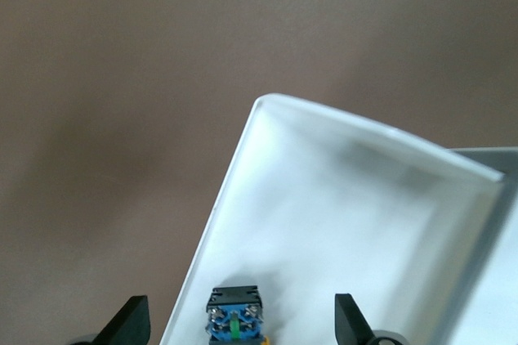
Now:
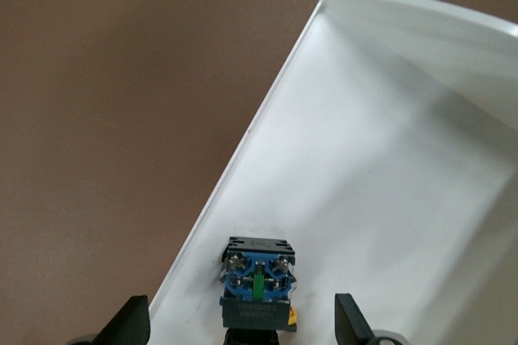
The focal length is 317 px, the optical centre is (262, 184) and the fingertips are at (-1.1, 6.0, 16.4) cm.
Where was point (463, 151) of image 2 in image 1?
[394, 198]
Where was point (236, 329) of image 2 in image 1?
out of view
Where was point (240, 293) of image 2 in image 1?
[222, 337]
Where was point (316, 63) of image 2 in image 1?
[262, 145]
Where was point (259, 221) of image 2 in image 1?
[234, 273]
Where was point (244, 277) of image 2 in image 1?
[223, 324]
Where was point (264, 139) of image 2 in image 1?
[228, 211]
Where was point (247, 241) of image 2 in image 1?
[225, 293]
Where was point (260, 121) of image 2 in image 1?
[223, 198]
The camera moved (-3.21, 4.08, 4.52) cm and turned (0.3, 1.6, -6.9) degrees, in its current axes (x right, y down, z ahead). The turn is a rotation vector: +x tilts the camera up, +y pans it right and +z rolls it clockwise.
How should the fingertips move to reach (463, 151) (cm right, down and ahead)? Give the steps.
Same point in image 1: (394, 198)
Lens distortion: small
Without the rotation = (394, 198) rotated by (-0.3, -1.6, 6.9) degrees = (381, 215)
Shift in x = 381 - 463 = -82 px
Pixels from centre = 381 - 262 = 119 px
Depth = (focal length · move right - pixels from centre · move ahead) / shift = (317 · (-3.21) - 119 · 4.52) / (-82) = (-1017.57 - 537.88) / (-82) = -1555.45 / (-82) = 19.0 cm
Right of the camera ≈ 12.2 cm
Down from the camera ≈ -2.0 cm
From the fingertips = (right, down, depth) - fingertips = (12.2, -2.0, 19.0) - (-1.1, 6.0, 16.4) = (13.3, -8.0, 2.6) cm
Between the fingers? no
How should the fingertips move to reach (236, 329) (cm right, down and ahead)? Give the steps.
Same point in image 1: out of view, so can't triangulate
Depth ≈ 16.1 cm
Right of the camera = (x - centre x) · depth / focal length = (236 - 262) · 16.1 / 317 = -1.3 cm
Down from the camera = (y - centre y) · depth / focal length = (329 - 184) · 16.1 / 317 = 7.4 cm
From the fingertips = (right, down, depth) - fingertips = (-1.3, 7.4, 16.1) - (-1.1, 6.0, 16.4) = (-0.2, 1.4, -0.3) cm
Between the fingers? maybe
